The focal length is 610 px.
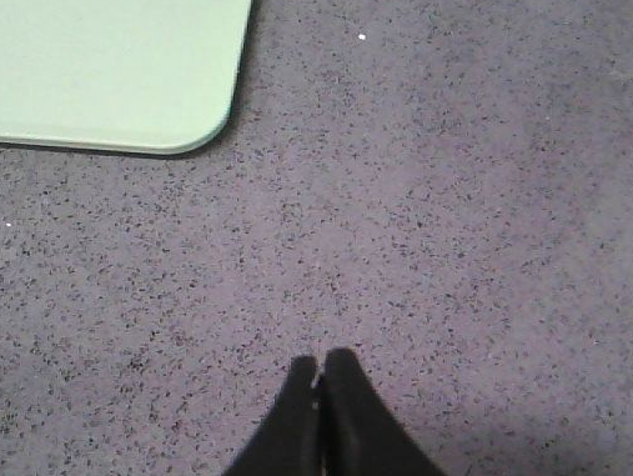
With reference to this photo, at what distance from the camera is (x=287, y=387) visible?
0.10 m

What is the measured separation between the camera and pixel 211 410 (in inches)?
10.91

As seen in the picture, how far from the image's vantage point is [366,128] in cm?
35.8

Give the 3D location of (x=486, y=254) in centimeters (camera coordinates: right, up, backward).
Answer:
(8.7, -0.8, -31.6)

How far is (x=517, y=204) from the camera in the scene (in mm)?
331

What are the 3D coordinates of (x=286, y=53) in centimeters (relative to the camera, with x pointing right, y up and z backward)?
(-1.9, 11.7, -38.8)

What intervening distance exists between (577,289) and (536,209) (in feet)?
0.16

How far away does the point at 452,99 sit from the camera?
14.51 inches

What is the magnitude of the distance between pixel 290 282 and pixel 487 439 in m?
0.12

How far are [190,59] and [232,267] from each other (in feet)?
0.49

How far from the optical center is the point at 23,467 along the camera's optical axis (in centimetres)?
26.6

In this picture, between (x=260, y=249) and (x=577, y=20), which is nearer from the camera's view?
(x=260, y=249)

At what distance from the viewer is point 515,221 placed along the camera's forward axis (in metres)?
0.33

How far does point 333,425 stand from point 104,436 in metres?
0.21

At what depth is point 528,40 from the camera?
0.39 metres

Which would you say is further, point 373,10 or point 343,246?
point 373,10

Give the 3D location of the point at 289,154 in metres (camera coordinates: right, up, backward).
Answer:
(-0.016, 0.048, -0.349)

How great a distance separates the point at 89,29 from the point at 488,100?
255mm

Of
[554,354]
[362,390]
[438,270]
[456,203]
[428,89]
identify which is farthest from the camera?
[428,89]

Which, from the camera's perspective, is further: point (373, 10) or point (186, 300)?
point (373, 10)

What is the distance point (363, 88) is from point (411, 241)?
0.360 feet

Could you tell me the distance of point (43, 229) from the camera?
0.33 metres

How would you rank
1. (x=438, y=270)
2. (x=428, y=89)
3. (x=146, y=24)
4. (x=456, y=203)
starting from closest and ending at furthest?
1. (x=438, y=270)
2. (x=456, y=203)
3. (x=428, y=89)
4. (x=146, y=24)
